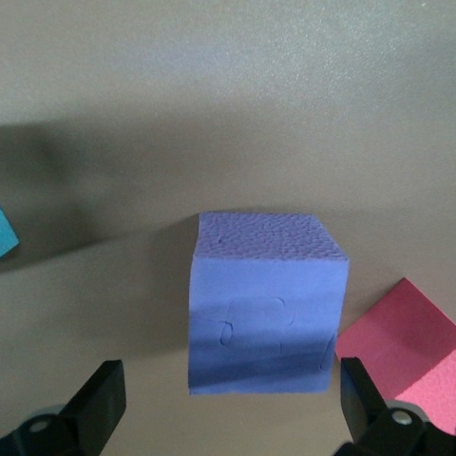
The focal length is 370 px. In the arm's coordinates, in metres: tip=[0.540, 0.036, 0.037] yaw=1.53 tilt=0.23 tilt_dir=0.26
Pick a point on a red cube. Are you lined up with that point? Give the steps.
Red cube: pixel (431, 367)
Where the gripper would land: (233, 363)
Offset right in the image ~ 0.087 m
Offset up in the image ~ 0.000 m
Image right, in the arm's axes = (cos(yaw), sin(yaw)) = (cos(1.53), sin(1.53)) = (0.041, 0.999)
Image up, in the arm's axes = (-sin(yaw), cos(yaw)) = (-0.999, 0.041)
Move = offset right * image right + offset up * image up = 0.087 * (0.041, 0.999) + 0.000 * (-0.999, 0.041) = (0.004, 0.087) m
Target = tip + move = (0.540, 0.036) + (0.004, 0.087) = (0.544, 0.123) m
Length of the move = sqrt(0.004**2 + 0.087**2) = 0.087 m
Lined up (within 0.02 m)? 0.087 >= 0.02, so no
